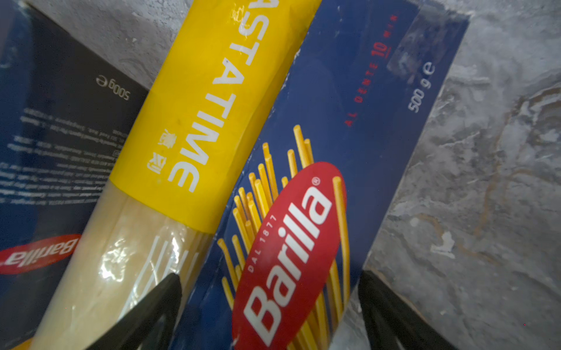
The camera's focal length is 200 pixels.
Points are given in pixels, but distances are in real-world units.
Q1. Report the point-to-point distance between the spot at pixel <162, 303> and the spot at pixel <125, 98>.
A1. 104 mm.

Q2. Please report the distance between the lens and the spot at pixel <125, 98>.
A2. 113 mm.

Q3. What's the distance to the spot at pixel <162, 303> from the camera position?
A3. 76 mm.

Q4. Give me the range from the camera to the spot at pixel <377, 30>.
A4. 90 mm.

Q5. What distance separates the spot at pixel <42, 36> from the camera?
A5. 76 mm.

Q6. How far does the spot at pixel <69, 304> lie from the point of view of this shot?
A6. 104 mm.

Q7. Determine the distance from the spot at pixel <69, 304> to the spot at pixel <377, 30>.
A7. 203 mm.

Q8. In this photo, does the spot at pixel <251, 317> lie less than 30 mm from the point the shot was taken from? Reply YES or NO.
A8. NO.

